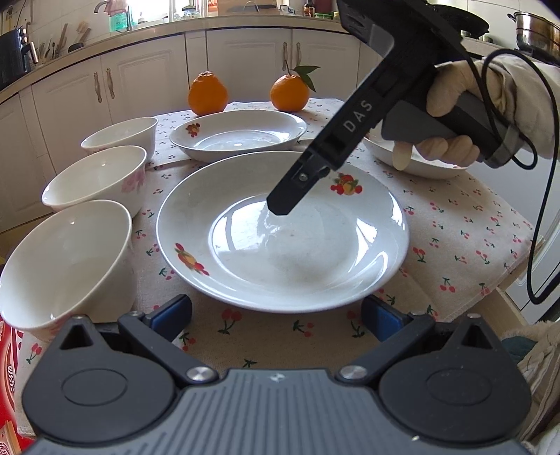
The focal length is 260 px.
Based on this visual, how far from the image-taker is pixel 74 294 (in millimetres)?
140

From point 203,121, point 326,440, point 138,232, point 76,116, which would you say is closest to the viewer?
point 326,440

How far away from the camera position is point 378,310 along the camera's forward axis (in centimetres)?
11.4

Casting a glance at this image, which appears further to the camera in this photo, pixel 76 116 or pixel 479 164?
pixel 76 116

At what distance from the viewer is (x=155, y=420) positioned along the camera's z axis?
0.133ft

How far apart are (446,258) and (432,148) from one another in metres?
0.091

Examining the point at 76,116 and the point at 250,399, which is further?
the point at 76,116

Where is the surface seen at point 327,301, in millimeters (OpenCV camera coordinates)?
(26, 34, 128)

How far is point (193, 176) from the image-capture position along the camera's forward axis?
21.4 centimetres

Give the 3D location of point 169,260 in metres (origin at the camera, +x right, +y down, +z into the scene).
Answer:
(-0.059, 0.014, 0.136)

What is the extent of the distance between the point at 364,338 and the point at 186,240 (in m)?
0.133

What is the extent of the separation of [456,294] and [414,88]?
15.1cm

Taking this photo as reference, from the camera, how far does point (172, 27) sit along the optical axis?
2.342 feet

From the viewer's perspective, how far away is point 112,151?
0.227 meters

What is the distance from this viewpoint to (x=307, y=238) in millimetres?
196

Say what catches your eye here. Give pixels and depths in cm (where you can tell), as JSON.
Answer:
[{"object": "large white fruit-print plate", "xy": [280, 242], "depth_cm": 19.2}, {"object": "red box", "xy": [11, 385]}]

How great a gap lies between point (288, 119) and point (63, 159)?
1166 mm

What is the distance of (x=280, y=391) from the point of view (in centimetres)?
5.1
